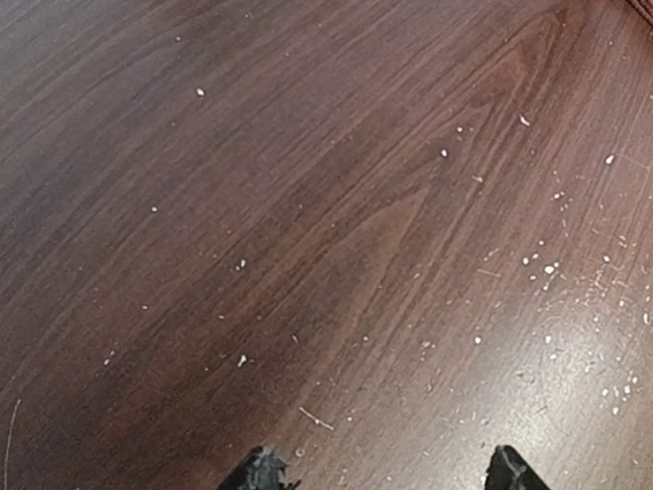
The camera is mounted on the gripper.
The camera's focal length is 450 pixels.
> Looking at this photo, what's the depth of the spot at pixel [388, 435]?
20.0cm
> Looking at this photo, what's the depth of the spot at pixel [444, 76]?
27.6cm
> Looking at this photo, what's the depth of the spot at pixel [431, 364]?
21.3cm
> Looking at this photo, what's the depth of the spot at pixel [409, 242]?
23.4cm
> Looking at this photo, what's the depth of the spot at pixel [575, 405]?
20.7cm
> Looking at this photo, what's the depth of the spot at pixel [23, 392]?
19.4cm
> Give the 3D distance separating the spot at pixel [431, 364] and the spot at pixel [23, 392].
21.2cm
